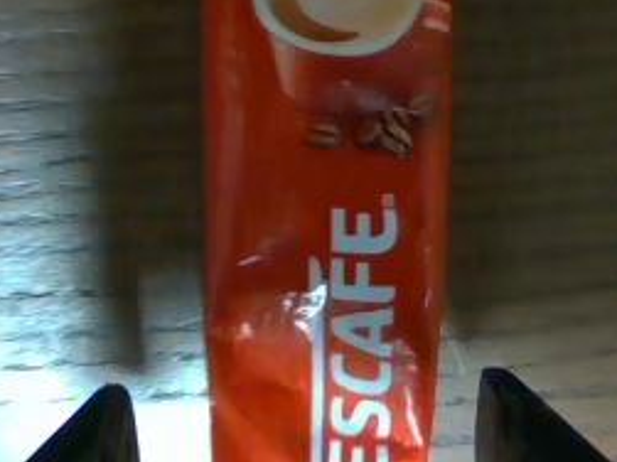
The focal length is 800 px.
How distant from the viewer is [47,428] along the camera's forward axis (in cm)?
10.9

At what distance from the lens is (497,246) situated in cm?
10.5

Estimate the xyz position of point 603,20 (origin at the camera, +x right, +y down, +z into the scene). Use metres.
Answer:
(0.036, -0.026, 0.097)

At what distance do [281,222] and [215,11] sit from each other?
0.023m

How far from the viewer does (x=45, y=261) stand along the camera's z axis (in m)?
0.101

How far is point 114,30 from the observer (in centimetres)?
9.2

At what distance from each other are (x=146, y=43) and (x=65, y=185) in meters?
0.021

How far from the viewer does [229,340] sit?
0.296 feet

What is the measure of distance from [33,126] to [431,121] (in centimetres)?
4.8

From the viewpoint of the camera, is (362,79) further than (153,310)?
No

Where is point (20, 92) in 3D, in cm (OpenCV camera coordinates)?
(-3.5, -1.7, 9.4)

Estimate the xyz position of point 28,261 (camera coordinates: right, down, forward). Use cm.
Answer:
(-3.6, 0.4, 10.1)

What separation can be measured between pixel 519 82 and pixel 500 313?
31 mm

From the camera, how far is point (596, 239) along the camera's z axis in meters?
0.106

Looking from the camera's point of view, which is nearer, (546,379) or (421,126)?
(421,126)

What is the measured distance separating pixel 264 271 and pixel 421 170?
0.066ft

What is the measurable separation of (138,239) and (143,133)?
0.54 inches

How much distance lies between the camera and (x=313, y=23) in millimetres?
80

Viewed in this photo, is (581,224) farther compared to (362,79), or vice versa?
(581,224)

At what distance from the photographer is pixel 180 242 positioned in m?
0.102

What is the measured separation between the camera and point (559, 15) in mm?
96
